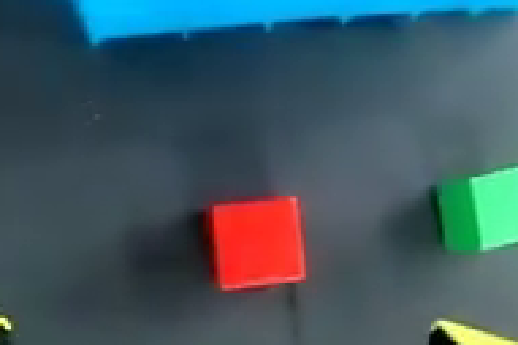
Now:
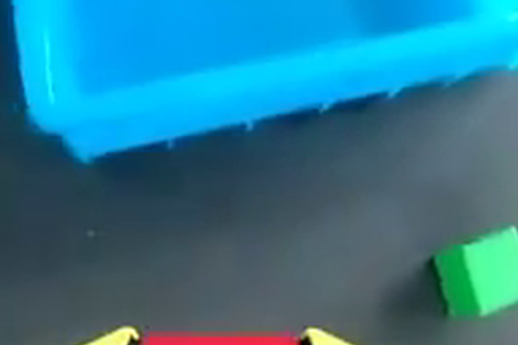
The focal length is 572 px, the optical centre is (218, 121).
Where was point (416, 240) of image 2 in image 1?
[424, 166]
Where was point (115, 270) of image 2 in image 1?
[116, 159]
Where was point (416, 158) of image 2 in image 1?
[430, 83]
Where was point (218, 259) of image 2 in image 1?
[224, 158]
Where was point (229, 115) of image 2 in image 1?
[252, 9]
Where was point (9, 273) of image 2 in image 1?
[4, 154]
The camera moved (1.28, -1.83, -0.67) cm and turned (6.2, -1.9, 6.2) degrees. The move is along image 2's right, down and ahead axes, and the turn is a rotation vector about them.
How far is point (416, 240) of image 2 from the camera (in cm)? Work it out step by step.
Same point in image 1: (424, 166)
Lens distortion: too large to triangulate
Depth ≈ 23.8 cm
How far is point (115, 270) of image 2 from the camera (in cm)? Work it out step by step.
Same point in image 1: (116, 159)
Lens distortion: too large to triangulate
Depth ≈ 22.8 cm
